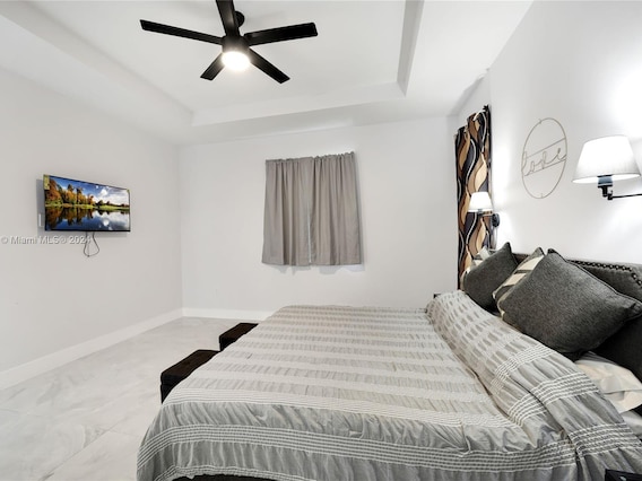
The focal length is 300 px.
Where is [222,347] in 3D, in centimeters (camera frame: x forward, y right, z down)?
(225, -77, 82)

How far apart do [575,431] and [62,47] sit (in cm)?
364

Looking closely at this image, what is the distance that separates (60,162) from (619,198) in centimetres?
415

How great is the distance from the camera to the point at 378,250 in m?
4.05

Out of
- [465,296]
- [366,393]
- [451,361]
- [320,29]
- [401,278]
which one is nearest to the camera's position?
[366,393]

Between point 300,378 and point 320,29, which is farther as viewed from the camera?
point 320,29

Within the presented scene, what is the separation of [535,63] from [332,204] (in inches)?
98.8

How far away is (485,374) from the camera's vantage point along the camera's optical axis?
3.88 feet

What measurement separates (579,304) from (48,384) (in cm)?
353

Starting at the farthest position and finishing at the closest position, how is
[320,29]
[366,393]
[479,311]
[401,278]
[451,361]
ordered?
1. [401,278]
2. [320,29]
3. [479,311]
4. [451,361]
5. [366,393]

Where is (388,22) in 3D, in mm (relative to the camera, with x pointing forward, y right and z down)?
(2342, 518, -1702)

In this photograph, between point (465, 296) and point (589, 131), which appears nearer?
point (589, 131)

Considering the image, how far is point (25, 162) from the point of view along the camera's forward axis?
253 centimetres

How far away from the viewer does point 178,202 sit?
457 cm

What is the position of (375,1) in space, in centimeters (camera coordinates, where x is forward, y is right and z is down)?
(214, 39, -170)

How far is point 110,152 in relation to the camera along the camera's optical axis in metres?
3.38

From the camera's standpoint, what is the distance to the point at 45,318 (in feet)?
8.72

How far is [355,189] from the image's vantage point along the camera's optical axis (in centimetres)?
402

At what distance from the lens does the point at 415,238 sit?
13.0 feet

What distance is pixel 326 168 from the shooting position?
4.09 m

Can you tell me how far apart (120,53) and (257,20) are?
1301 mm

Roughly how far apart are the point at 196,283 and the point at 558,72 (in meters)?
4.64

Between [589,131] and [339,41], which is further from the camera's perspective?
[339,41]
